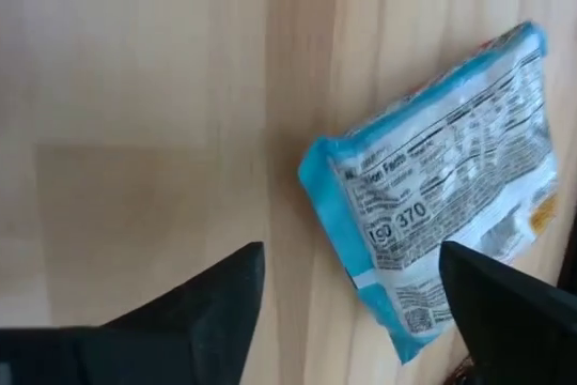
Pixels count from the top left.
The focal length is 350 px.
How far forward along the gripper's axis does the light blue noodle packet sit relative to the gripper's fingertips in centimeters? Format: JSON
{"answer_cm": 4}

What move in the plane perpendicular to the gripper's axis makes the tool tip face the light blue noodle packet head-on in centimeters? Format: JSON Positive means right and down.
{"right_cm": 4, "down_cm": -1}

